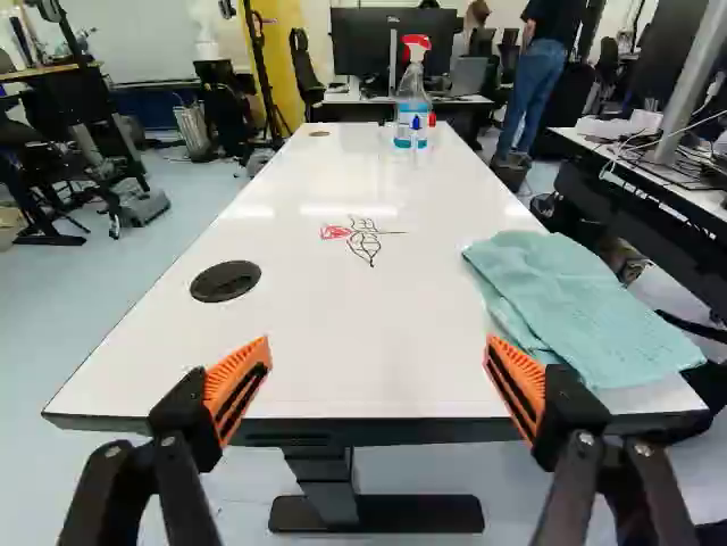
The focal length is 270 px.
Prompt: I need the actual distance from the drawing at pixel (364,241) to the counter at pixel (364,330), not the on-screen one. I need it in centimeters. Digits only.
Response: 18.7

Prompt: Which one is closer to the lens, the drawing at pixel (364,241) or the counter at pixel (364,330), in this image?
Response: counter

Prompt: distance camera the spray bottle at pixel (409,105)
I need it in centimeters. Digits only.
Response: 67.5

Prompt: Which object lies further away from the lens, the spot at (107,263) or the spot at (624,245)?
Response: spot at (107,263)

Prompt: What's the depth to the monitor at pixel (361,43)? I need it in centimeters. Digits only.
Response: 149.9

